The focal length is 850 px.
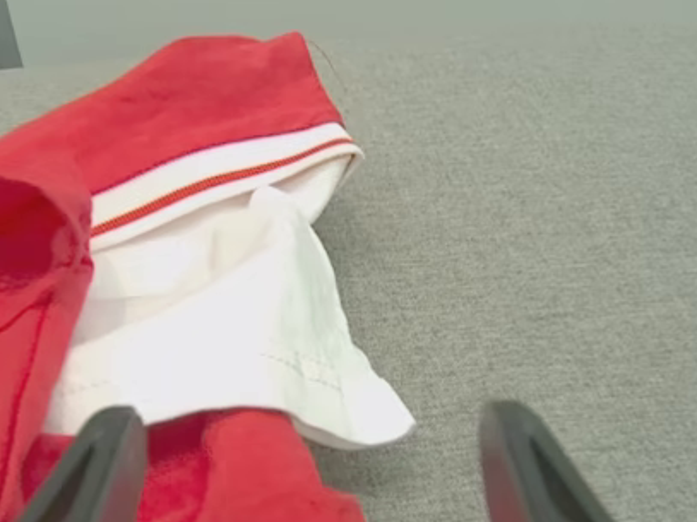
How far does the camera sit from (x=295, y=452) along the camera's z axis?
0.155 m

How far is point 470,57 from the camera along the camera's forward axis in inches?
16.40

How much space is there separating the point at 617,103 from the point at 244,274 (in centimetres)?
24.5

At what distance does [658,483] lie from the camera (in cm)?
20.4

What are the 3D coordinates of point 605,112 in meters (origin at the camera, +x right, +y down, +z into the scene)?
(0.106, -0.061, 0.369)

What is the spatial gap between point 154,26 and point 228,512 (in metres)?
0.641

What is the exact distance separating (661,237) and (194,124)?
15.7cm

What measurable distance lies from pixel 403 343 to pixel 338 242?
2.05 inches

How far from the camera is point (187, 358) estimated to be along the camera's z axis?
16.6 centimetres

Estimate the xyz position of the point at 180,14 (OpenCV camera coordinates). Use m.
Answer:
(-0.141, -0.204, 0.720)

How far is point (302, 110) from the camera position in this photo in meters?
0.262

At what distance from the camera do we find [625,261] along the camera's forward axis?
0.907ft

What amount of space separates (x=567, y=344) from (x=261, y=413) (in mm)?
114

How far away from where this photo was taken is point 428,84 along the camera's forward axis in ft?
1.277

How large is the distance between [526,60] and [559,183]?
11.9 centimetres

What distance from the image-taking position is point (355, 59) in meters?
0.412

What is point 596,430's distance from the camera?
0.216 m

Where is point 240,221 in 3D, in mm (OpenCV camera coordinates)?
(-28, -10, 220)
